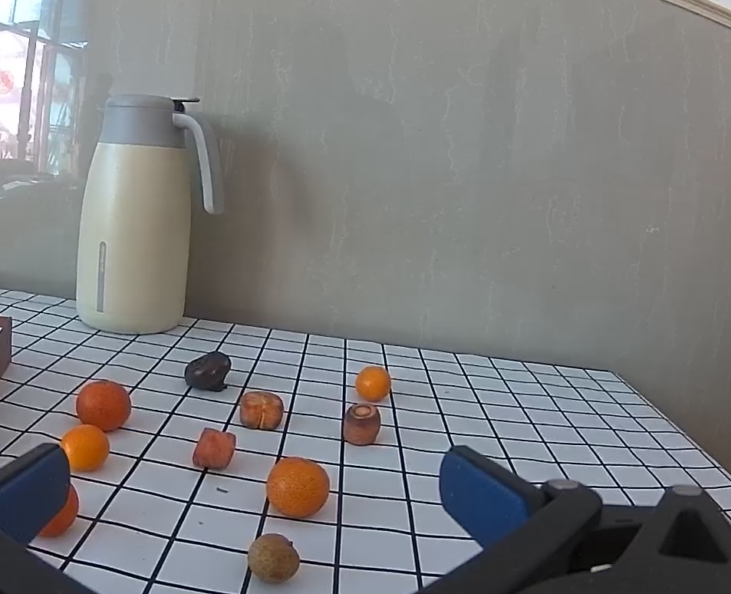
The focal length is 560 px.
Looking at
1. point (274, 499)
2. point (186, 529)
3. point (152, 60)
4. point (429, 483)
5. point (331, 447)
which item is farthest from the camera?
point (152, 60)

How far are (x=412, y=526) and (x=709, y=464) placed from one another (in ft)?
1.157

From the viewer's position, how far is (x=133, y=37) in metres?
0.668

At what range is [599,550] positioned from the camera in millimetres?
84

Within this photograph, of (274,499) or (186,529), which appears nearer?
(186,529)

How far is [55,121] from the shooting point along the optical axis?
68.5 cm

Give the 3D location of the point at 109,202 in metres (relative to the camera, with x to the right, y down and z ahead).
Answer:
(-0.276, -0.106, 0.574)

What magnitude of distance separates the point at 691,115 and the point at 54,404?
0.872m

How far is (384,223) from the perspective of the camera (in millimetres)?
728

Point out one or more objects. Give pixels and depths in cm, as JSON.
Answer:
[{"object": "checked tablecloth", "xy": [502, 407], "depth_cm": 57.0}]

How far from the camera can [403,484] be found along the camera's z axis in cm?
39.6

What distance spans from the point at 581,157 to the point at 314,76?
366 millimetres

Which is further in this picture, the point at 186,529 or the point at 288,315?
the point at 288,315

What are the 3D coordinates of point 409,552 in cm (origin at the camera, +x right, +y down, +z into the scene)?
(3.1, 15.0, 31.6)

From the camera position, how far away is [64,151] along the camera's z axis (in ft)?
2.279

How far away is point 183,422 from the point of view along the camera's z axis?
43.3 centimetres

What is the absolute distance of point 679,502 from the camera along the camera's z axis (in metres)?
0.082

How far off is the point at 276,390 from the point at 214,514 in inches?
8.32
